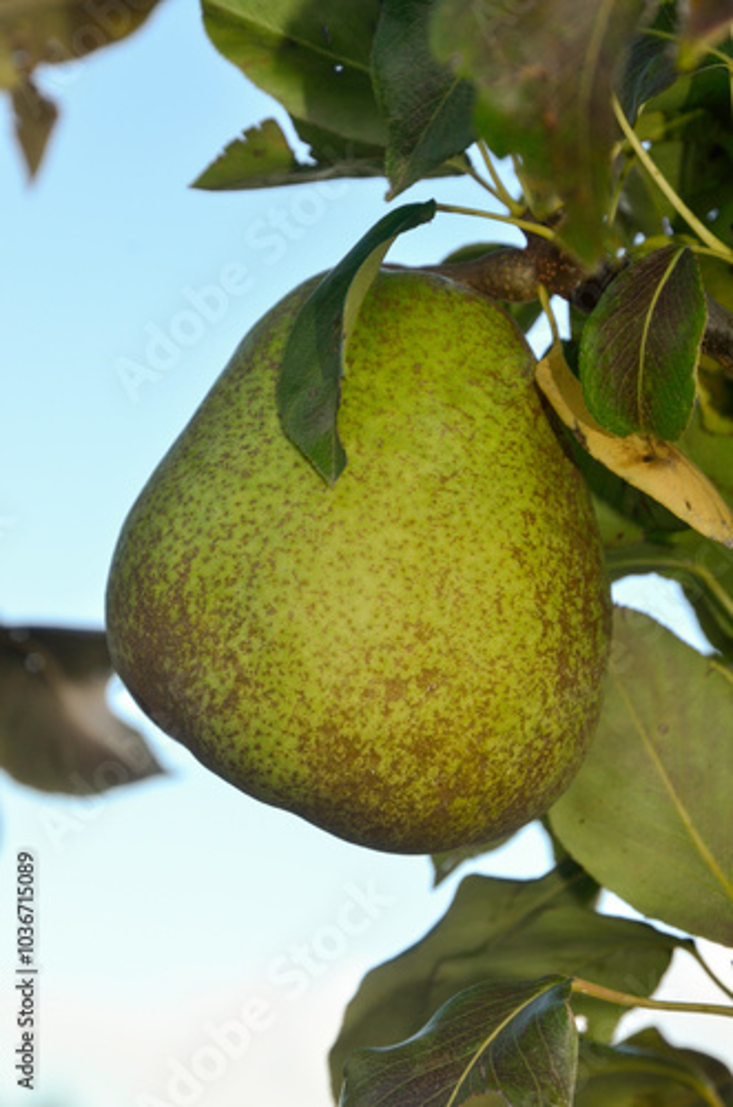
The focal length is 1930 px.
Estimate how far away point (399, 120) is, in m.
0.261
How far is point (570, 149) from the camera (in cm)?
21.0
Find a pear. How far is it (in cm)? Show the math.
Position in the image: (373, 585)
Endpoints: (377, 280), (377, 846)
Size in pixels = 846 - 280 = 566 px
Actual size: about 8.4 cm
Distance from the camera = focal length * actual size / size in pixels = 1930 * 8.4 / 566 = 28.6 cm
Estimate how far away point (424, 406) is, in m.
0.290
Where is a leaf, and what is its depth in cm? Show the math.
Position in the image: (503, 955)
Endpoints: (353, 999), (672, 937)
Size in pixels = sqrt((672 - 353)^2 + (999 - 937)^2) = 325 px
Actual size: about 6.0 cm
Distance from the camera = focal length * actual size / size in pixels = 1930 * 6.0 / 325 = 35.6 cm
